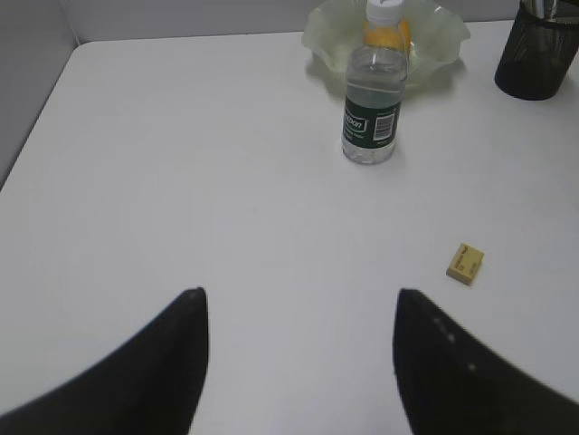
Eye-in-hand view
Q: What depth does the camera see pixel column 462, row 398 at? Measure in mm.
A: 76 mm.
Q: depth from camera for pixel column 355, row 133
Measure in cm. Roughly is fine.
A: 47 cm.
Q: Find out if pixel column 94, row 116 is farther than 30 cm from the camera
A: Yes.
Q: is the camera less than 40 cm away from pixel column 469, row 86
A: No.
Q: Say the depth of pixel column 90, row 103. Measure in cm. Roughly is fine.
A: 58 cm.
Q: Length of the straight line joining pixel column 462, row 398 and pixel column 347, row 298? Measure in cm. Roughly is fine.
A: 31 cm.
